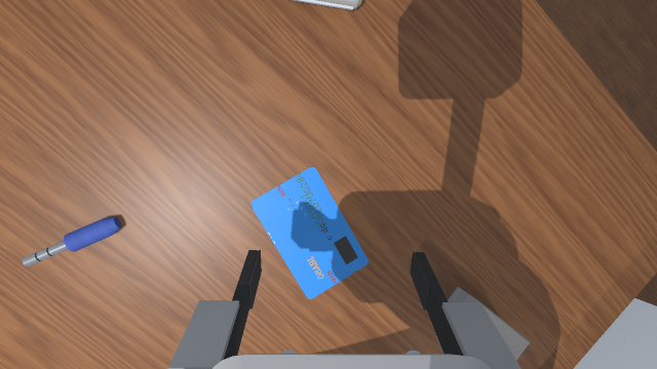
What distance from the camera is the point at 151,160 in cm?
24.6

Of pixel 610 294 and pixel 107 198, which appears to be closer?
pixel 107 198

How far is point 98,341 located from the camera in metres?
0.248

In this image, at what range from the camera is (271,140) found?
25.7 centimetres

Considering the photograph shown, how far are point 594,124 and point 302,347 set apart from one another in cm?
29.7

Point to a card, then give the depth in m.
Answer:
(310,233), 0.265 m

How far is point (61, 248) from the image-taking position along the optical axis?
23.2cm

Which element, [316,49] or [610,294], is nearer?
[316,49]

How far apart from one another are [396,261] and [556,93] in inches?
7.37

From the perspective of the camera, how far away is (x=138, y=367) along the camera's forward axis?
253mm

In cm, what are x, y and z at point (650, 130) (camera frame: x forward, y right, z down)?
(111.3, 99.7, -16.7)

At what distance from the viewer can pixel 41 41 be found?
0.756 feet

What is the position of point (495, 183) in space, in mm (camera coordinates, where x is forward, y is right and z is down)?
(286, 133, 0)

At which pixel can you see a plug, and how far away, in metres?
[77,240], 0.230 metres

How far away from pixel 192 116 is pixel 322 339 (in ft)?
0.622

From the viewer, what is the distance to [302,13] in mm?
255

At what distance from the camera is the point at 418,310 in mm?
284

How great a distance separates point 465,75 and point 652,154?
0.184m
